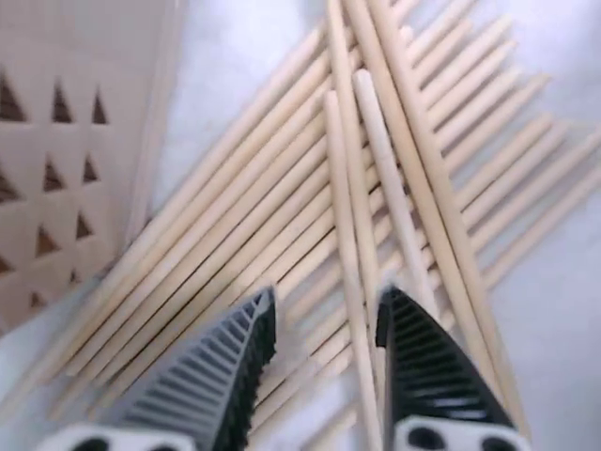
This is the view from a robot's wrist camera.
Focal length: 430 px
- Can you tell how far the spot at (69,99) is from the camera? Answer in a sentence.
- The camera's distance to the spot at (69,99) comes out to 0.096 m.
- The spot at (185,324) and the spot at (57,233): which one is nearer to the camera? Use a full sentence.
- Of the spot at (185,324) and the spot at (57,233), the one in front from the camera's view is the spot at (57,233).
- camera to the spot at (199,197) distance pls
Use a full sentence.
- The spot at (199,197) appears at a camera distance of 0.145 m.
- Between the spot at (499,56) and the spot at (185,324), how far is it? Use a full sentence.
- The distance from the spot at (185,324) to the spot at (499,56) is 0.134 m.
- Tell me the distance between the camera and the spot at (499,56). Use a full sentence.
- The distance from the camera to the spot at (499,56) is 0.132 m.
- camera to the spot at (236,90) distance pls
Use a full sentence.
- The photo places the spot at (236,90) at a depth of 0.141 m.
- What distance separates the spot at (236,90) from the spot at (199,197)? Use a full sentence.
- In the real scene, the spot at (236,90) and the spot at (199,197) are separated by 0.038 m, point to point.
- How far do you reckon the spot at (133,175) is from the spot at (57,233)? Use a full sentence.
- The spot at (133,175) and the spot at (57,233) are 0.037 m apart.
